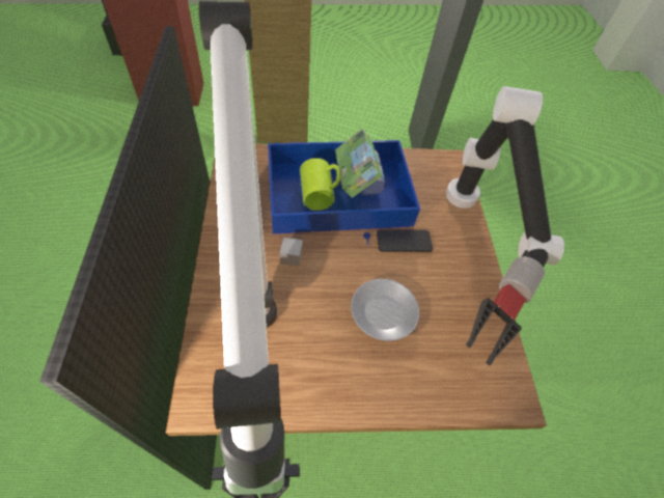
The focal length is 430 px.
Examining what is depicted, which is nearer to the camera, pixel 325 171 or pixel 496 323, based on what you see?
pixel 496 323

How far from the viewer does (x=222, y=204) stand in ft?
1.502

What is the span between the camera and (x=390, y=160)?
51.47 inches

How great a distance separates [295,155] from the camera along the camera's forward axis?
4.090ft

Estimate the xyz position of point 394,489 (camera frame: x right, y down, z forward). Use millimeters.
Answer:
(230, 878, 1582)

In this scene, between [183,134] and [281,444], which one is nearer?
[281,444]

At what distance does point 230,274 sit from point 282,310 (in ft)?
1.905

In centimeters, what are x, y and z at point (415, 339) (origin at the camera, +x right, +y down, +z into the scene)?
(19.0, 20.6, 98.3)

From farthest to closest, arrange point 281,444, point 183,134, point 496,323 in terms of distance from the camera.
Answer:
1. point 183,134
2. point 496,323
3. point 281,444

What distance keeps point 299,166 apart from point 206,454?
101.4 centimetres

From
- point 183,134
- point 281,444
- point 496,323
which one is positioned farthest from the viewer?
point 183,134

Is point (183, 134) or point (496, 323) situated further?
point (183, 134)

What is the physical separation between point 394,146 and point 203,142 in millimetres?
1616

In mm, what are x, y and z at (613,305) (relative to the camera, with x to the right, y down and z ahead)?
(1365, 274, 2096)

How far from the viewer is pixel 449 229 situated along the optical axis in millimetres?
1173

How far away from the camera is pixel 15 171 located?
2316 millimetres

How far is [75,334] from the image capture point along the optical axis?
0.591m

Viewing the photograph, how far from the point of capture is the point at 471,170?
1129mm

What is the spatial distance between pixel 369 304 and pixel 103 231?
1.924 feet

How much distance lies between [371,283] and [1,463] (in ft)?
5.025

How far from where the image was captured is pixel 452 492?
1589 millimetres

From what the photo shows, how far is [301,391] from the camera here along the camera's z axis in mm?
899

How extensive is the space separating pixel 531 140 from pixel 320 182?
1.649 feet
